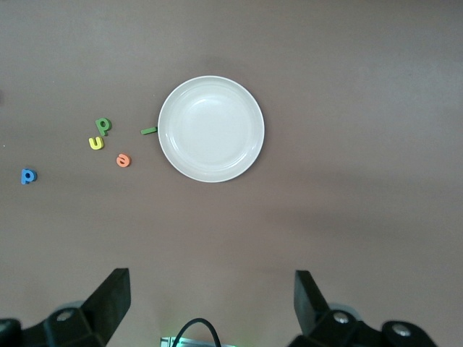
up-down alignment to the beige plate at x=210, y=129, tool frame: up by 4 inches
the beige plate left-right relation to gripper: left
